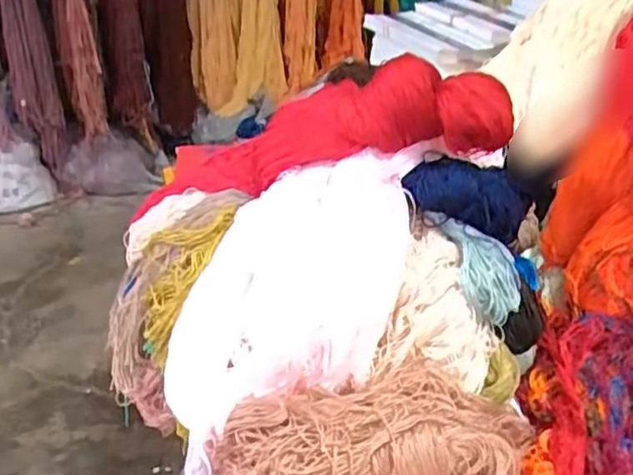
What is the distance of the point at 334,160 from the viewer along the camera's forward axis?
1.925 ft

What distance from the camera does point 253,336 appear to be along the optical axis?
1.796 ft

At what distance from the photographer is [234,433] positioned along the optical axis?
493 millimetres

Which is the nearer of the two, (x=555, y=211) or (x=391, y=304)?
(x=391, y=304)

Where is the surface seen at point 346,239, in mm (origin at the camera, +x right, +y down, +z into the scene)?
(26, 2, 566)

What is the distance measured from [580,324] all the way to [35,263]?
1870 millimetres

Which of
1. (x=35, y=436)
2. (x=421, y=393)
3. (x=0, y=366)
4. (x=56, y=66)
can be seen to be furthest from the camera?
(x=56, y=66)

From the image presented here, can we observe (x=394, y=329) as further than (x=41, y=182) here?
No

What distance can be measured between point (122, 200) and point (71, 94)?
455mm

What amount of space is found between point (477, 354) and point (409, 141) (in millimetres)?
197

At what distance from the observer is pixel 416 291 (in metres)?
0.542

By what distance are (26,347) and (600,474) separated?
157.7 cm

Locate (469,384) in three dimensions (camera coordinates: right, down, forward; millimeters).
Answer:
(122, 117, 525)

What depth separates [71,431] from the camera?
145.7 cm

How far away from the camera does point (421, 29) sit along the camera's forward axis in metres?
1.156

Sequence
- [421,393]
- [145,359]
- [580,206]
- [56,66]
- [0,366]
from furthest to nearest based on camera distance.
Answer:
[56,66] > [0,366] > [580,206] > [145,359] > [421,393]

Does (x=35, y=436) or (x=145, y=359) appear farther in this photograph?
(x=35, y=436)

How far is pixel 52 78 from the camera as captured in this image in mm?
2146

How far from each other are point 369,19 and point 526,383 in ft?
2.637

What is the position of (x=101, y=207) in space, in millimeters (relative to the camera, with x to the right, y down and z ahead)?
(-839, -116, 2582)

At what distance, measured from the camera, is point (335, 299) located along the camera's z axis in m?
0.545

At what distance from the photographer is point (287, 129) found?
0.612m

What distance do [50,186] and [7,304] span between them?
65.4cm
